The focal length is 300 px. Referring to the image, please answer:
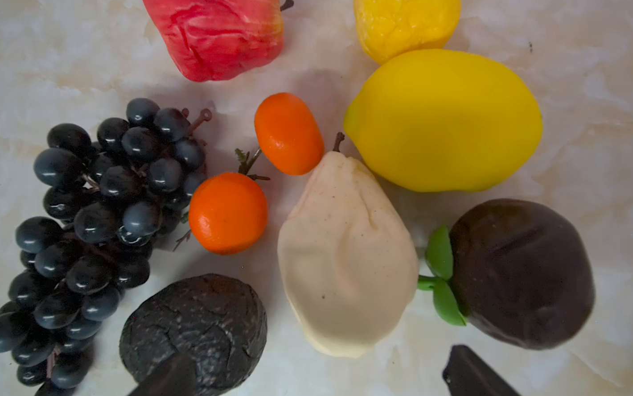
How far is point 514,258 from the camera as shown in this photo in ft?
0.384

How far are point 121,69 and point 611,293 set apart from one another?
329 millimetres

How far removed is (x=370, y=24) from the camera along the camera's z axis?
0.154m

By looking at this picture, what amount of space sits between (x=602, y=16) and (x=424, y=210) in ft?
0.488

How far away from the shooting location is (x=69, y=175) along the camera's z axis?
0.153 m

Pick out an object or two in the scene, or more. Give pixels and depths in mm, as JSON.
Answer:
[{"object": "cream pear", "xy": [344, 253], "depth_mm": 120}, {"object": "avocado", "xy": [200, 332], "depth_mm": 131}]

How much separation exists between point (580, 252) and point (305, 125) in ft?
0.420

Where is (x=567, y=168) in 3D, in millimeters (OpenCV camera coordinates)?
(141, -16, 166)

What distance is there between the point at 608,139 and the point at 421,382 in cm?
16.4

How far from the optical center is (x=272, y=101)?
0.155 m

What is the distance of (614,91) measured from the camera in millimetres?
167

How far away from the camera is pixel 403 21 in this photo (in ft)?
0.479

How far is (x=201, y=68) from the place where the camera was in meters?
0.164

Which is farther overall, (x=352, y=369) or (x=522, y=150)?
(x=352, y=369)

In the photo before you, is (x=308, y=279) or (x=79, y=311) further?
(x=79, y=311)

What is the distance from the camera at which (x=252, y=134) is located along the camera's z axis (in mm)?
194

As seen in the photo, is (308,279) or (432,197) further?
(432,197)

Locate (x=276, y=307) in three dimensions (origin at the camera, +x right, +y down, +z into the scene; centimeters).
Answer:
(-2.4, 6.2, 18.1)
